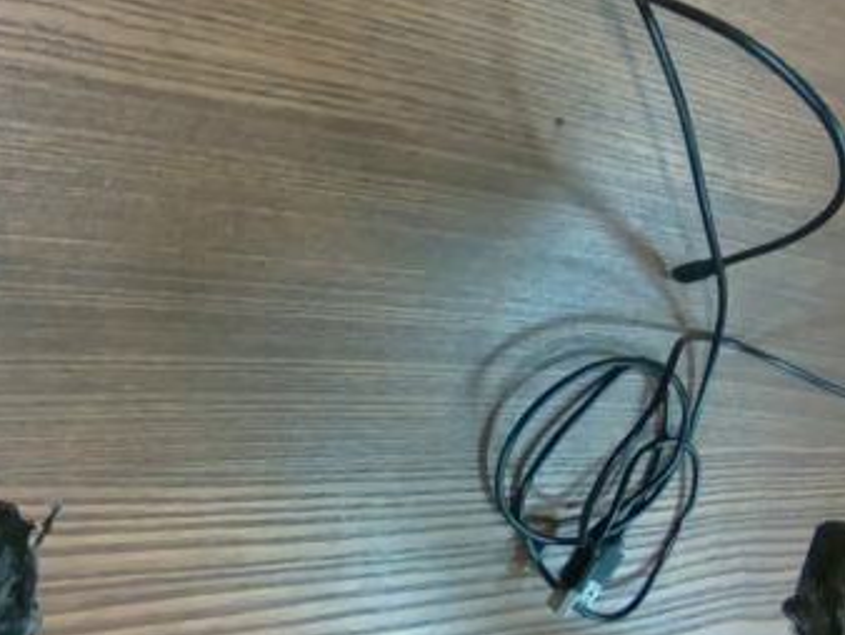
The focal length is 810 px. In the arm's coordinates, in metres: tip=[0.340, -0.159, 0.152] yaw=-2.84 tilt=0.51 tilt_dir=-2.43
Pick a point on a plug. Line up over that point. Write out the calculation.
Plug: at (593, 563)
Where the gripper would land: (166, 253)
Error right in the picture ≈ 0.167 m
Error up in the picture ≈ -0.154 m
Picture right, in the arm's axes = (cos(yaw), sin(yaw)) = (cos(-2.84), sin(-2.84)) = (-0.955, -0.297)
Picture up, in the arm's axes = (-sin(yaw), cos(yaw)) = (0.297, -0.955)
Move = error right × picture right + error up × picture up = 0.167 × (-0.955, -0.297) + (-0.154) × (0.297, -0.955) = (-0.205, 0.097) m
Target = tip + move = (0.340, -0.159) + (-0.205, 0.097) = (0.135, -0.062) m
Length of the move = √((-0.205)² + 0.097²) = 0.227 m
Already lined up (within 0.02 m)? 0.227 ≥ 0.02, so no
